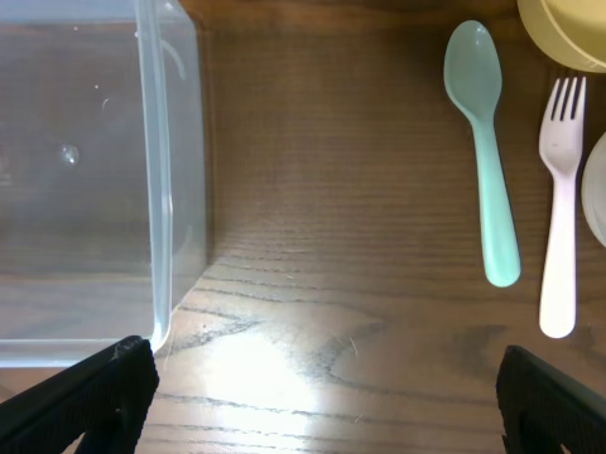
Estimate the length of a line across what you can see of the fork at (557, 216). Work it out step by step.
Physical size ≈ 16.1 cm
Edge pixels: (552, 337), (564, 80)
Size in pixels = √((564 − 552)² + (337 − 80)²) = 257 px
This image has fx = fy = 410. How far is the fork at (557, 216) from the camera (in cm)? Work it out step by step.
Distance from the camera = focal length × physical size ÷ size in pixels = 410 × 16.1 ÷ 257 = 25.7 cm
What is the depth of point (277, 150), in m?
0.26
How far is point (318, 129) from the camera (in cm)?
25.3
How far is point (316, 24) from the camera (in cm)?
24.5
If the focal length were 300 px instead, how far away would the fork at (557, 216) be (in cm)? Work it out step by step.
Distance from the camera = focal length × physical size ÷ size in pixels = 300 × 16.1 ÷ 257 = 18.8 cm
